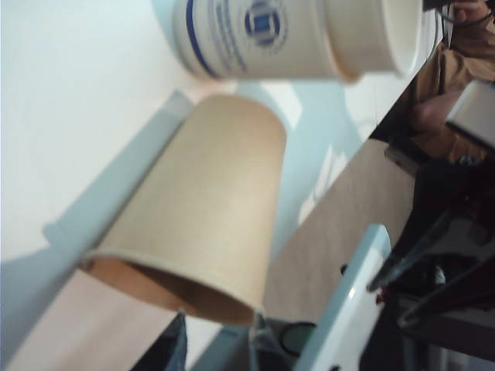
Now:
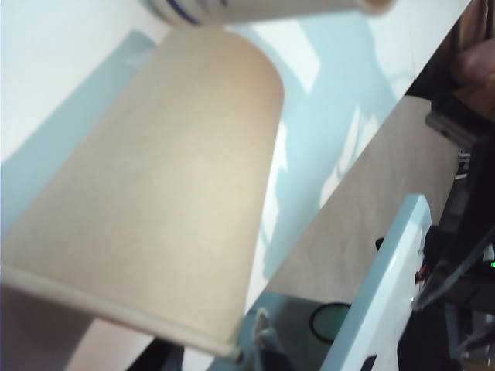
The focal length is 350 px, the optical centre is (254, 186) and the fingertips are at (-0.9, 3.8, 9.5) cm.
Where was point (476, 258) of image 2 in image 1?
[417, 257]
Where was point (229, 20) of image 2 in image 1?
[244, 78]
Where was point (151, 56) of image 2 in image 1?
[192, 115]
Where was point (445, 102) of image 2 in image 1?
[400, 139]
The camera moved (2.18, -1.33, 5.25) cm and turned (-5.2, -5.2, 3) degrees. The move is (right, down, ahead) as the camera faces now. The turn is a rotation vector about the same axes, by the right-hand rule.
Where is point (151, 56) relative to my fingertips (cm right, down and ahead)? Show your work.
In image 1: (192, 115)
Lens distortion: small
Corrected for the turn = (192, 115) rotated by (5.2, 5.2, -3) degrees = (219, 85)
Parallax in x = 219 - 151 = 68 px
Pixels from centre = 219 - 254 = -35 px
Depth = (focal length * move right - pixels from centre * move ahead) / parallax = (350 * 2.18 - (-35) * 5.25) / 68 = (763 - (-183.75)) / 68 = 946.75 / 68 = 13.9 cm
Right of the camera = (x - centre x) * depth / focal length = (151 - 254) * 13.9 / 350 = -4.1 cm
Down from the camera = (y - centre y) * depth / focal length = (56 - 186) * 13.9 / 350 = -5.2 cm
Offset = (right, down, depth) - fingertips = (-4.1, -5.2, 13.9) - (-0.9, 3.8, 9.5) = (-3.2, -9.0, 4.4) cm
If I closed now, would that point be between the fingertips? no
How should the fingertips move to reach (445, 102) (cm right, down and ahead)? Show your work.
In image 1: (400, 139)
Lens distortion: small, but the point shifts too little to triangulate reliably
Depth by eye: about 20.6 cm
Right of the camera = (x - centre x) * depth / focal length = (445 - 254) * 20.6 / 350 = 11.2 cm
Down from the camera = (y - centre y) * depth / focal length = (102 - 186) * 20.6 / 350 = -4.9 cm
Offset = (right, down, depth) - fingertips = (11.2, -4.9, 20.6) - (-0.9, 3.8, 9.5) = (12.1, -8.7, 11.1) cm
If I closed now, would that point be between the fingertips? no
